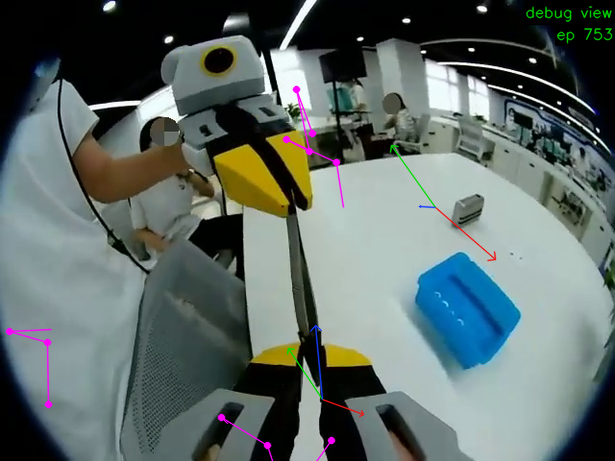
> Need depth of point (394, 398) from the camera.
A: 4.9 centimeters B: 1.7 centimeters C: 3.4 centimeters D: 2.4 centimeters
A
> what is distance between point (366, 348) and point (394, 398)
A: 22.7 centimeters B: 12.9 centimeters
A
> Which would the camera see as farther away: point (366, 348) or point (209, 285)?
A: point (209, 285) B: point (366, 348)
A
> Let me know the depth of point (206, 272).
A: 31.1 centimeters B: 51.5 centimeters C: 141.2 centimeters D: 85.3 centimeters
A
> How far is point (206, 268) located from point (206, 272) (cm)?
0.8 centimeters
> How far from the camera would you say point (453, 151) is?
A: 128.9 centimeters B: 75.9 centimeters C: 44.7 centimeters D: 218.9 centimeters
D
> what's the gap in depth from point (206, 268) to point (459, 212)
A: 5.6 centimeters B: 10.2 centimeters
A
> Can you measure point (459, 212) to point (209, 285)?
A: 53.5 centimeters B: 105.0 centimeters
A
